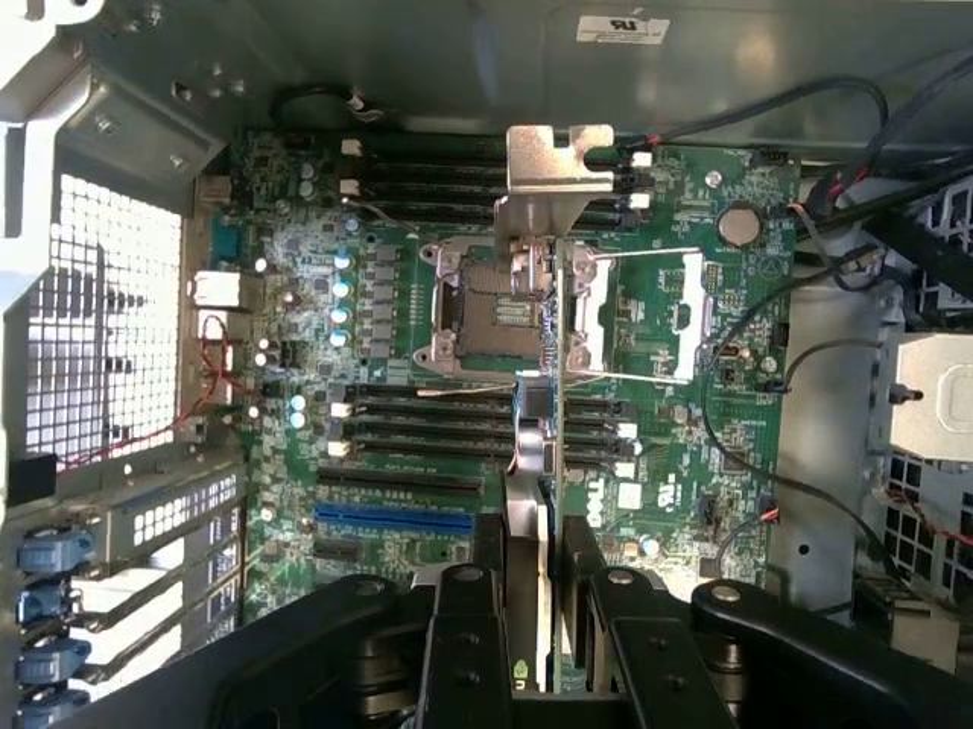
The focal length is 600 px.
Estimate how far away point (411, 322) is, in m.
0.32
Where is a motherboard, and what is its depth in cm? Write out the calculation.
Pixel: (397, 330)
Endpoints: (240, 374), (774, 381)
Size in pixels = sqrt((774 - 240)**2 + (381 - 374)**2) = 534 px
True size ~ 28.3 cm
Depth = focal length * true size / size in pixels = 600 * 28.3 / 534 = 31.8 cm
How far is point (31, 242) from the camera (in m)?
0.19
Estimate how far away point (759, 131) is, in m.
0.28
